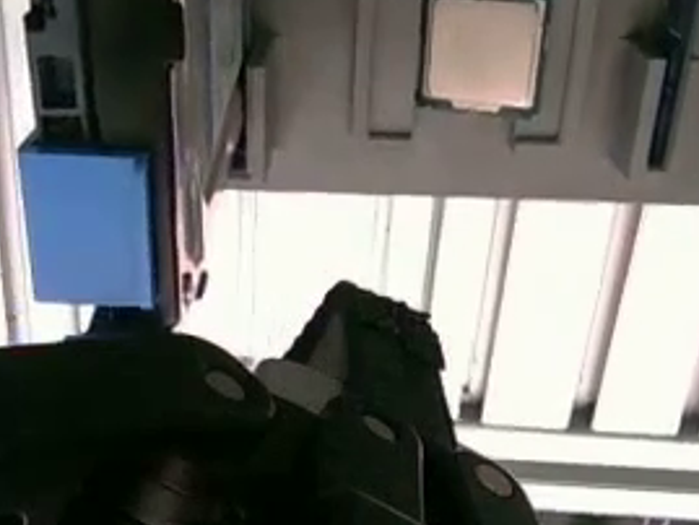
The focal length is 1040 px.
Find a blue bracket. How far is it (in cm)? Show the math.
Pixel: (92, 224)
Opposite edges: (87, 146), (87, 305)
Span in pixels = 305 - 146 = 159 px
Physical span ~ 2.7 cm
Depth = focal length * physical span / span in pixels = 1040 * 2.7 / 159 = 17.7 cm
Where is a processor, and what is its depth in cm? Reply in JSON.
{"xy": [487, 48], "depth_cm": 28.6}
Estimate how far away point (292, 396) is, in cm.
12.9
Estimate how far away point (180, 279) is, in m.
0.18
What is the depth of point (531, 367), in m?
0.36
